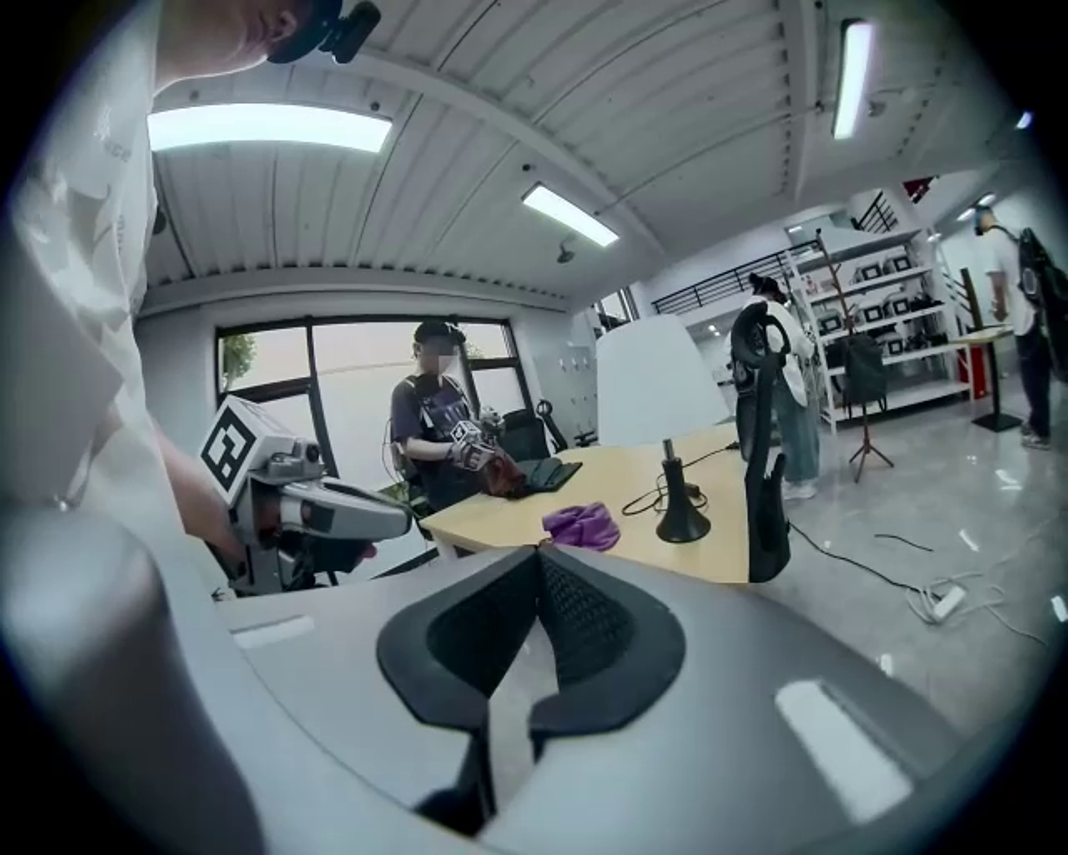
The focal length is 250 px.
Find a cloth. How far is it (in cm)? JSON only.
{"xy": [581, 523], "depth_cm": 45.4}
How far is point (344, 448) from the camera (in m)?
2.06
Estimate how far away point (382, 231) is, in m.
1.66
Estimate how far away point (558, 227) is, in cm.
233.9
